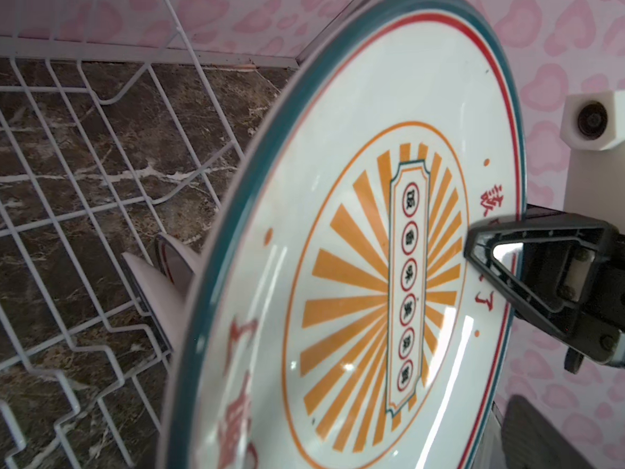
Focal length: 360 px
The axial distance from the jaws to the round plate seen at (x=332, y=390) is 20 millimetres.
Taken left-right from the claw, the round plate seen at (x=332, y=390) is located 10 millimetres to the left.
